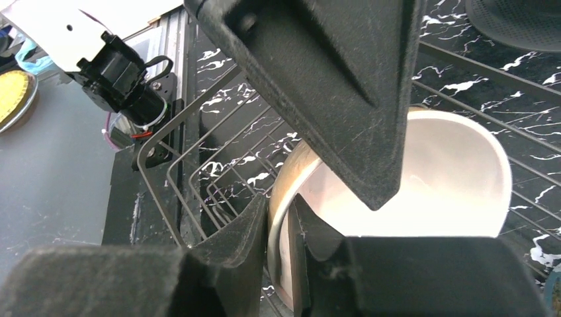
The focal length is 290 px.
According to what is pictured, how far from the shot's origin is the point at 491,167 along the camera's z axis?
5.14 inches

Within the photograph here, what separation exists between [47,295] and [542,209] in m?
0.33

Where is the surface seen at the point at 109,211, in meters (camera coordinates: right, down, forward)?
(-0.252, 0.074, 0.418)

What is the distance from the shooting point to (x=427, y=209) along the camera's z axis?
0.17 m

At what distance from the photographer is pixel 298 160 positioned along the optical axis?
0.12 meters

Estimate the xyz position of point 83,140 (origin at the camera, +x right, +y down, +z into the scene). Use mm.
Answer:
(-374, -40, 537)

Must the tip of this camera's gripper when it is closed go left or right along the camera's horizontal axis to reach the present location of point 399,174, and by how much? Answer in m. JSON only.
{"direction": "right", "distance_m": 0.047}

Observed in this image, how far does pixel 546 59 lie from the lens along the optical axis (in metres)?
0.31

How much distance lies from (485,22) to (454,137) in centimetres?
32.4

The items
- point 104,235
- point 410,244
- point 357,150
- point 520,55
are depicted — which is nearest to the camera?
point 410,244

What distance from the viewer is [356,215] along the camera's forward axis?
6.99 inches

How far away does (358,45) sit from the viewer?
0.265ft

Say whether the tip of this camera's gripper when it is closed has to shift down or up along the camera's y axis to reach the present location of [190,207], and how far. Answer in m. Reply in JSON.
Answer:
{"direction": "down", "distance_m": 0.044}

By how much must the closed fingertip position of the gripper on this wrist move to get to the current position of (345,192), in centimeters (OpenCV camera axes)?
(4.8, 0.2, 2.7)

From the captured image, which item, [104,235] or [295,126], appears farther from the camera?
[104,235]

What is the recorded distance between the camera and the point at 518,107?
0.29 metres

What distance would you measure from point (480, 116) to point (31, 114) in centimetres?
87.1

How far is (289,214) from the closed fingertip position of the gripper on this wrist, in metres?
0.04

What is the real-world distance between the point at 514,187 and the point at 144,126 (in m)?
0.48

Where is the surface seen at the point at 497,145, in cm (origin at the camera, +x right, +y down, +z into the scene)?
(9.4, -0.7, 12.4)

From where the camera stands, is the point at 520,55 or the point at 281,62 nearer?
the point at 281,62

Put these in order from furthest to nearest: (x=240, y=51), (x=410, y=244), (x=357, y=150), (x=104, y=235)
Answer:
1. (x=104, y=235)
2. (x=357, y=150)
3. (x=240, y=51)
4. (x=410, y=244)

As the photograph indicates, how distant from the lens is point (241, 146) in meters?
0.40

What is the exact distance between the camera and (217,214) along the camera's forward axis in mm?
357

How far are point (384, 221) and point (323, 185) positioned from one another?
4.5 centimetres

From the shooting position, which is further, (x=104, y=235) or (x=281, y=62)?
(x=104, y=235)
